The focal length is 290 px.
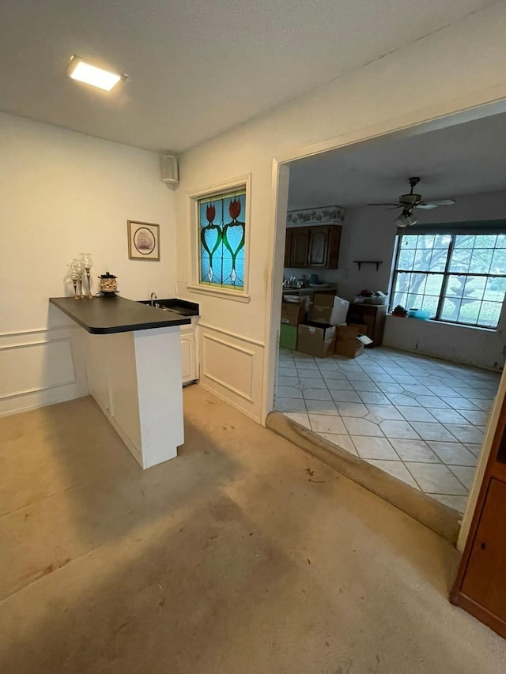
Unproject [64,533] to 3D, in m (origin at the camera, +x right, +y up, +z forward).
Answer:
(-0.99, -1.04, 1.53)

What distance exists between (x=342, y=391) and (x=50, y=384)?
2979 mm

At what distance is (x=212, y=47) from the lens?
58.5 inches

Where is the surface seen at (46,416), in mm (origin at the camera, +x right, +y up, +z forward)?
(-1861, -712, 2615)

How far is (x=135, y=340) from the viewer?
5.83 ft

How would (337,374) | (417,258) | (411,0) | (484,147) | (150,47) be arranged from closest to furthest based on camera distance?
(411,0) → (150,47) → (484,147) → (337,374) → (417,258)

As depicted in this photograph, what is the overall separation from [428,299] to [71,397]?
17.2 feet

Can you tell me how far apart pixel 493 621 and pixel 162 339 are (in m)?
2.06

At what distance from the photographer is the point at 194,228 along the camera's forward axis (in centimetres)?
311

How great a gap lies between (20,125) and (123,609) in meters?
3.25

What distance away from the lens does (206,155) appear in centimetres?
271

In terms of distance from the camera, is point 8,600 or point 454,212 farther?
point 454,212

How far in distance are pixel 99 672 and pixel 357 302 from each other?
5019 mm

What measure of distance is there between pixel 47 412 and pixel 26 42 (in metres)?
2.60

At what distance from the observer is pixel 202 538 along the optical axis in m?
1.54

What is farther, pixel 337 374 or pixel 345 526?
pixel 337 374

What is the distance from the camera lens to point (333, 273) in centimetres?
583

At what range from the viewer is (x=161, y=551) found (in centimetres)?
146

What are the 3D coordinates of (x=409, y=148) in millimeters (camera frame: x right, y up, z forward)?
(1388, 1664, 2570)

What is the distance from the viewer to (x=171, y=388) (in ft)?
6.57

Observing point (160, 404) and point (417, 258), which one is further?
point (417, 258)

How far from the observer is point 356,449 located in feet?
7.31

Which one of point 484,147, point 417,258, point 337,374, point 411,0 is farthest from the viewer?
point 417,258
